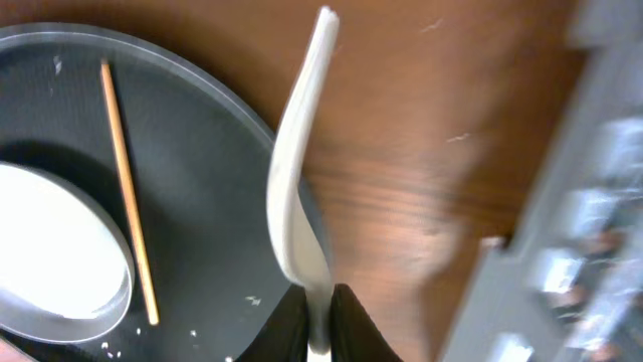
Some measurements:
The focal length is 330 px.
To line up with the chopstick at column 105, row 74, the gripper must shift left.
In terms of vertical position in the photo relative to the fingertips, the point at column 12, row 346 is further down.
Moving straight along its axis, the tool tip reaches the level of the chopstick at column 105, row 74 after 0.17 m.
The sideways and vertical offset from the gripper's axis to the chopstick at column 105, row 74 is 0.16 m left and 0.04 m up.
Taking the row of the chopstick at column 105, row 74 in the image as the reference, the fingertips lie below it.
